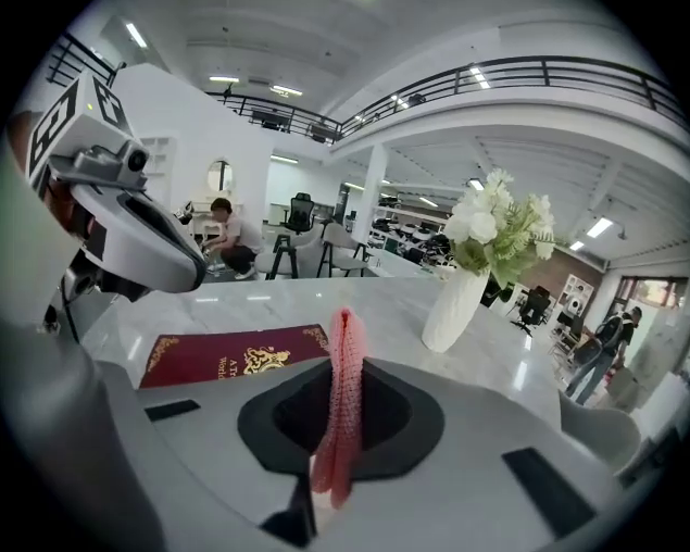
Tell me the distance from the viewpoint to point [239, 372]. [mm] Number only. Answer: 140
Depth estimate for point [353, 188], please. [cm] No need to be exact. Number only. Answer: 492
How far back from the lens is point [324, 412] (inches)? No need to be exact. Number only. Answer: 3
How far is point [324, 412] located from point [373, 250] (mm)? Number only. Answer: 3551
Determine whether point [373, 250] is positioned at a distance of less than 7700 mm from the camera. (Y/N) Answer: Y
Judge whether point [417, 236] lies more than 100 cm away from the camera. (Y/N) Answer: Y
